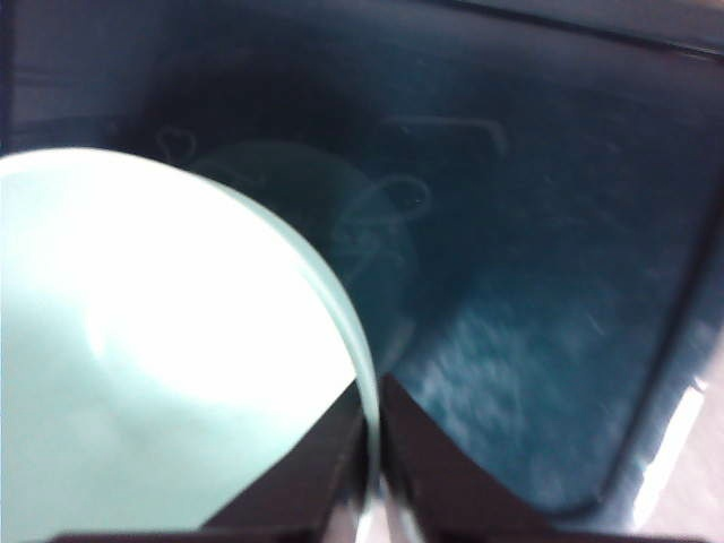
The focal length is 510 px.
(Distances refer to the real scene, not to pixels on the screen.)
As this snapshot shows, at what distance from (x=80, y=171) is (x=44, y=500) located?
0.09m

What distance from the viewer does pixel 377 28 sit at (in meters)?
0.14

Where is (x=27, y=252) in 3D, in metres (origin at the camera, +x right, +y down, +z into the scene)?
(-0.085, -0.004, 0.127)

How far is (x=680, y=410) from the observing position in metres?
0.15

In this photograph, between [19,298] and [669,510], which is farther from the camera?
[669,510]

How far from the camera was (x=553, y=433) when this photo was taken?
0.16m

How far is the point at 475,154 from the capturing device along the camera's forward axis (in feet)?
0.47

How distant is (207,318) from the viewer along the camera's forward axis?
153mm

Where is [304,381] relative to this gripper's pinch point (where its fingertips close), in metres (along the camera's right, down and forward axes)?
(-0.020, 0.002, 0.022)

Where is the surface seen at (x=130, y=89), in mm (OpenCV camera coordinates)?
(-71, -54, 152)

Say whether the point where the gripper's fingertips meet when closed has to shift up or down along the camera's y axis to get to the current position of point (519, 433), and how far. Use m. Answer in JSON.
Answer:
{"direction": "down", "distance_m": 0.022}

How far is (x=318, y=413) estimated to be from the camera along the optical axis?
5.47 inches

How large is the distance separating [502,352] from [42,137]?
0.16 metres

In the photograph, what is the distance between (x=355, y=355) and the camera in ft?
0.36

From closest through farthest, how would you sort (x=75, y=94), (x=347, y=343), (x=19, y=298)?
(x=347, y=343) < (x=19, y=298) < (x=75, y=94)

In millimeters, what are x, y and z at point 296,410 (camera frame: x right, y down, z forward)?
(-21, 40, 146)

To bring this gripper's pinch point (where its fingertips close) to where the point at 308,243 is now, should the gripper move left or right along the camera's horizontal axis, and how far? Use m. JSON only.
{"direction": "left", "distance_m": 0.020}

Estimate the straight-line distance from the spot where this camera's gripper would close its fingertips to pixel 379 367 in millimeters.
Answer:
40

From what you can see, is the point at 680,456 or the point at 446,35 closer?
the point at 446,35

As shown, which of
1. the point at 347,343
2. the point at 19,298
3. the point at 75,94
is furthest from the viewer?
the point at 75,94

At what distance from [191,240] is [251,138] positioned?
1.39 inches

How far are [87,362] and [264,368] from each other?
52mm

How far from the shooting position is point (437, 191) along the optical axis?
147 mm

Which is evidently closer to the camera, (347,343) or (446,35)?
(347,343)

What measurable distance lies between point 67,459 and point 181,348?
4.2 cm

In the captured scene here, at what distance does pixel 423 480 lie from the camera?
0.255 ft
